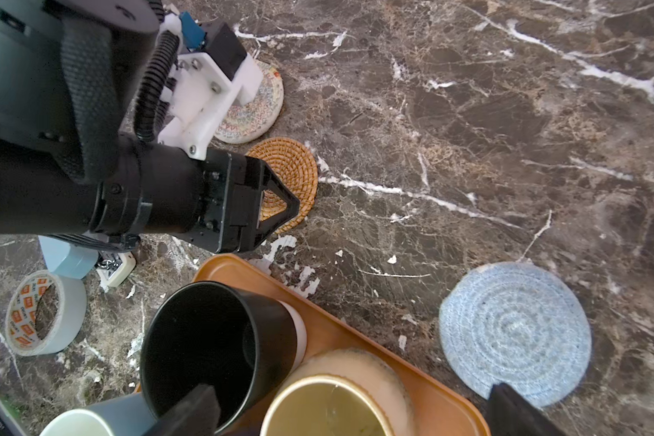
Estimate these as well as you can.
- What horizontal-and-vertical displacement aligns the gripper with the tray at pixel 444,406? I need it in cm.
- right: 7.8 cm, then down: 13.2 cm
- How far does the blue crocheted coaster at pixel 515,330 sit to either side of the jaws? I need it in cm.
- right: 13.4 cm
- Which direction and how far sideways to align the fingertips with the black cup at pixel 203,348? I need it in cm.
- left: 11.7 cm
